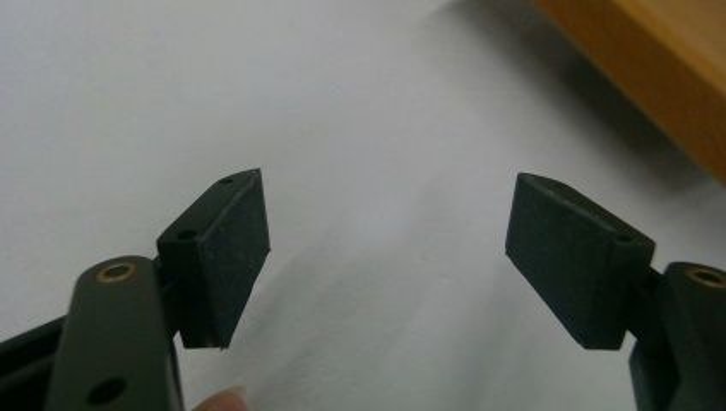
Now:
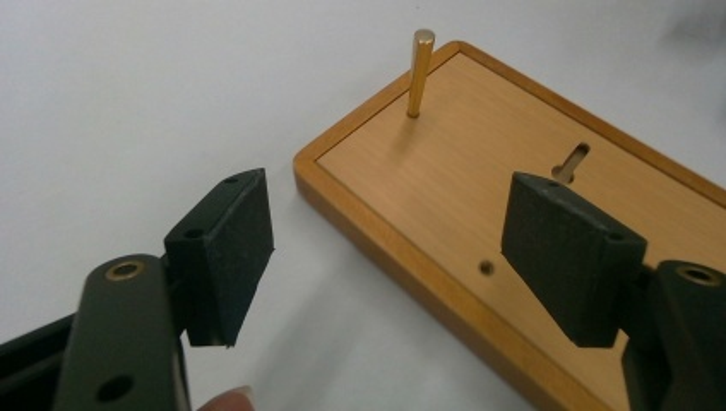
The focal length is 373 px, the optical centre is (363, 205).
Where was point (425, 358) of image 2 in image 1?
[495, 203]
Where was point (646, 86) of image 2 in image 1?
out of view
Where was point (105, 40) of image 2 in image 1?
out of view
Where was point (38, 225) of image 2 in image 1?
[141, 64]
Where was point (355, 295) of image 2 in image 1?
[429, 147]
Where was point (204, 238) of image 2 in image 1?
on the gripper
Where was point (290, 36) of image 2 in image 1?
out of view
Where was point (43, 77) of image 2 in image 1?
out of view
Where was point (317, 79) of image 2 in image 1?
out of view
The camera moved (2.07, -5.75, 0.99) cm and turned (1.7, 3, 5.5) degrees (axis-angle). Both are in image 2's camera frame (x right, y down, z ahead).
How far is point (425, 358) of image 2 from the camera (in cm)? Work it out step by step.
In image 1: (495, 203)
Lens distortion: small
Corrected for the turn = (495, 203) rotated by (-1.7, -3, -5.5) degrees = (473, 202)
Parallax in y = 202 - 358 = -156 px
Pixels from centre = 202 - 205 = -3 px
Depth = (focal length * move down - pixels from centre * move ahead) / parallax = (373 * (-5.75) - (-3) * 0.99) / (-156) = (-2144.75 - (-2.97)) / (-156) = -2141.78 / (-156) = 13.7 cm
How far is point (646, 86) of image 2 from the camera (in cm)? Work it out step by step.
In image 1: out of view, so can't triangulate
Estimated depth ~ 21.7 cm
